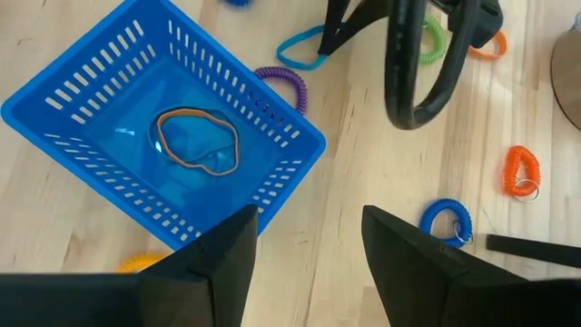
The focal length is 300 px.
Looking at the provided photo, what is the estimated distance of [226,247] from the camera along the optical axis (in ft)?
0.227

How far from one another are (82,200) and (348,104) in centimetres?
22.7

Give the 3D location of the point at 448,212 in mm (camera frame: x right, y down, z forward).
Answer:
(155, 46, 283)

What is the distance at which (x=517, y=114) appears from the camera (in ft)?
1.053

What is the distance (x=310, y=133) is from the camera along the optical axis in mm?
196

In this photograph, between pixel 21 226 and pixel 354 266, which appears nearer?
pixel 21 226

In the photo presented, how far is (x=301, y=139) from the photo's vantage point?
20.9 cm

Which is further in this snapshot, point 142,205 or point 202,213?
point 202,213

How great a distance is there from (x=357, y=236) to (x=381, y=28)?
0.202 metres

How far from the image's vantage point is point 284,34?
26.2 centimetres

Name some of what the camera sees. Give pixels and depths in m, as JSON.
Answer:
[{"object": "blue slotted plastic tray", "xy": [155, 128], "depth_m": 0.224}]

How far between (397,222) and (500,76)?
12.94 inches

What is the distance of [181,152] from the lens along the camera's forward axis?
0.227 metres

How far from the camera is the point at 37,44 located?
21.4 centimetres

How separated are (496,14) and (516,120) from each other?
179mm

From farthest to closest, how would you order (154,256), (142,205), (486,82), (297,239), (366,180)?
1. (486,82)
2. (366,180)
3. (297,239)
4. (154,256)
5. (142,205)

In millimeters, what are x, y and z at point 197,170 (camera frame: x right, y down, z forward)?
(-71, 4, 228)

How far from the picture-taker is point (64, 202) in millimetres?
207
